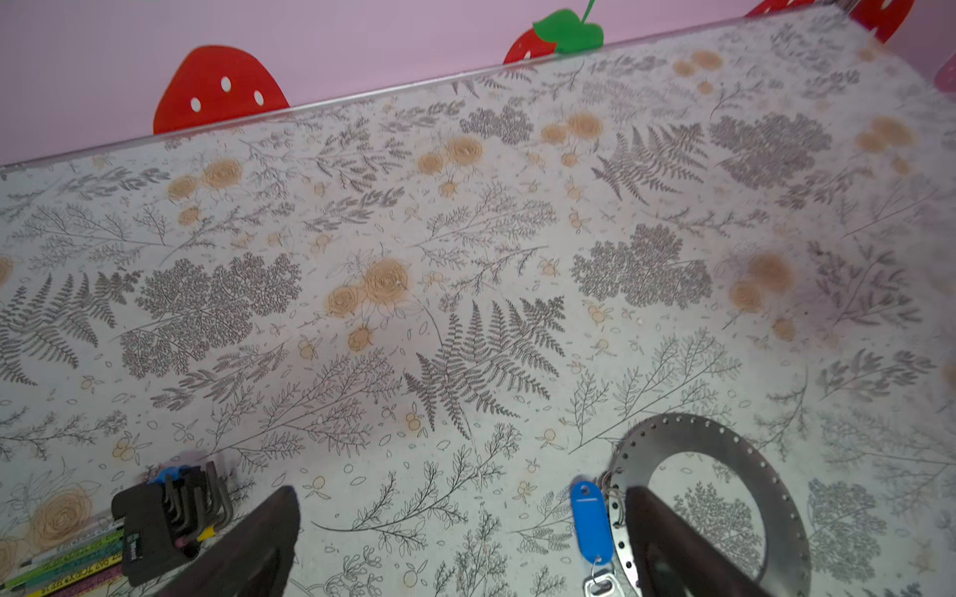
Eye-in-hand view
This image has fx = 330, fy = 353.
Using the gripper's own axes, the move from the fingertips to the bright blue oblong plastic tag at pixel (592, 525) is 3.6 inches to the right, 5.5 inches down and 3.3 inches forward.
